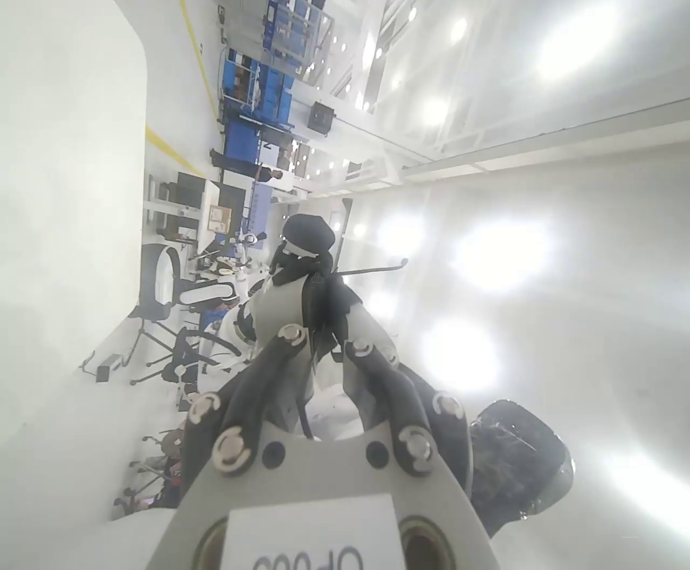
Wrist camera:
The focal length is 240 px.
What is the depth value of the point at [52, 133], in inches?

12.1 inches.

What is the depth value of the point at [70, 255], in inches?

14.6 inches.

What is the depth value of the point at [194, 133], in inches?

135.4 inches.

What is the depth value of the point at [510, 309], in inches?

131.4 inches.

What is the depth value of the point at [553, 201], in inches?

127.4 inches.

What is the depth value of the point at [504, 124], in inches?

147.5 inches.

